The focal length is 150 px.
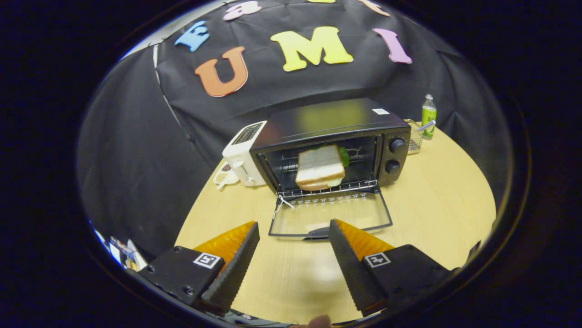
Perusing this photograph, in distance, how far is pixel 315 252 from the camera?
24.6 centimetres

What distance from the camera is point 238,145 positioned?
1.230ft

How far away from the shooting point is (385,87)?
0.501m

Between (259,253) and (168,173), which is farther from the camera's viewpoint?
(168,173)

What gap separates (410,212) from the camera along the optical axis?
0.242 m

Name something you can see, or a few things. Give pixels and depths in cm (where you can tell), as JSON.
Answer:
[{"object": "small patterned dish", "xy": [223, 175], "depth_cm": 52.3}, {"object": "small wire basket", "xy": [414, 136]}]

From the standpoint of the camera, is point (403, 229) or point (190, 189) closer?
point (403, 229)

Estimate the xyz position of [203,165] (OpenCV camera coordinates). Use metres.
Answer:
(-0.579, -0.037, 0.827)

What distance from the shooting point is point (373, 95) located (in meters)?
0.542

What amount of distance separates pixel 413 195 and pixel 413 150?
188 mm

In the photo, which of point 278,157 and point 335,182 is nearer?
point 335,182

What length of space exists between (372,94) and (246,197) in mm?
722

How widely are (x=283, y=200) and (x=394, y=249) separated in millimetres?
271

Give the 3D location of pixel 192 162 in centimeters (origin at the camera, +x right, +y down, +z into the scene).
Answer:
(-62.6, -5.4, 75.4)

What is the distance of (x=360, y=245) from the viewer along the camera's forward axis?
89 mm

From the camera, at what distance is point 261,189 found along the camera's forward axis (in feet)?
1.457

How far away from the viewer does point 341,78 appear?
0.517m

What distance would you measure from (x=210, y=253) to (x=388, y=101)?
0.836m
